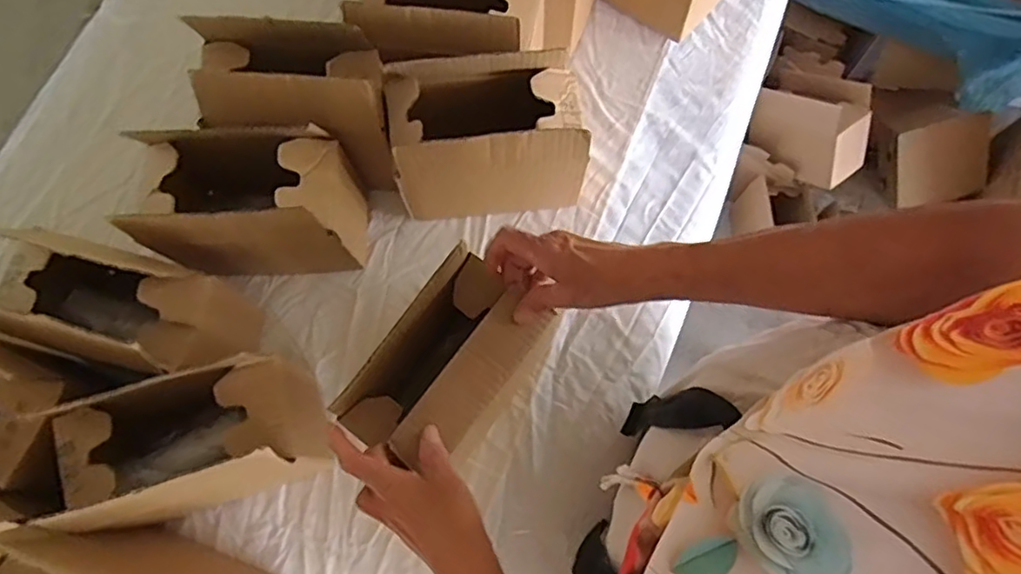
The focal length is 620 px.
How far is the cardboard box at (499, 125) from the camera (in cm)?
60.3
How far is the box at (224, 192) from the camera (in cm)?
58.8
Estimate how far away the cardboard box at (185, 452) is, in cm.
52.8
